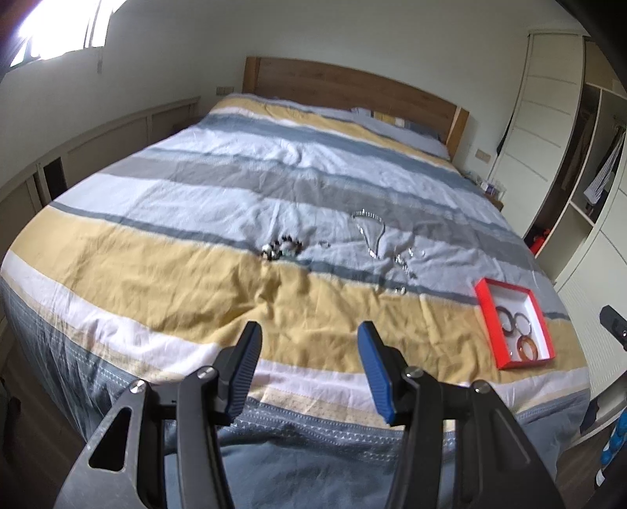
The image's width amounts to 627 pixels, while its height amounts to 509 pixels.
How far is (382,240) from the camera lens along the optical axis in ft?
1.678

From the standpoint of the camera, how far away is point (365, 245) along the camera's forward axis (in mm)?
484

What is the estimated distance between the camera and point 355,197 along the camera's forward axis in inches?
25.17

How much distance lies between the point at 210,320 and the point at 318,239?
0.258 meters

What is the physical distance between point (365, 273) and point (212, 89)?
219.3 centimetres

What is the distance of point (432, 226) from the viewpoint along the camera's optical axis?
0.607 meters

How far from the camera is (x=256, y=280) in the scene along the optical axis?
35.0 centimetres

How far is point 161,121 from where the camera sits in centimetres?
133.8

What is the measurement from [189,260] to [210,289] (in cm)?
7.5

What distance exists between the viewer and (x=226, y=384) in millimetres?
71

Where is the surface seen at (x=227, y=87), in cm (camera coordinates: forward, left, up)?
(159.7, 72.2, 153.2)

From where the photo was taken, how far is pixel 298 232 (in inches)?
18.18

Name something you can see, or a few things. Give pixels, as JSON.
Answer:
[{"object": "silver necklace", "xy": [370, 231]}, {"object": "beaded bracelet", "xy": [282, 248]}]

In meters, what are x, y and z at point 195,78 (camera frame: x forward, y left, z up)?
(1.434, 0.989, 1.592)

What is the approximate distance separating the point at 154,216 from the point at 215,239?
0.546 ft

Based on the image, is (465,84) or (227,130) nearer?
(227,130)

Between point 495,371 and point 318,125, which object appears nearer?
point 495,371
